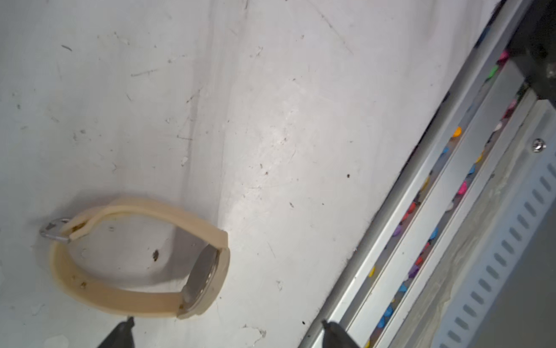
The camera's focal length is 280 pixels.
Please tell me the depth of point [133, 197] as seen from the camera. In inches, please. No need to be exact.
Approximately 5 inches.
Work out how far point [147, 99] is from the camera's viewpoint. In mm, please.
Approximately 126 millimetres.
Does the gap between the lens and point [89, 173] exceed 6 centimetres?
Yes.
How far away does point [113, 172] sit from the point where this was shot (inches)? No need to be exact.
Approximately 5 inches.
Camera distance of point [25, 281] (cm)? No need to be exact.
Approximately 11 centimetres.
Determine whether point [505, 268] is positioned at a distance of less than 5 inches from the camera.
No.
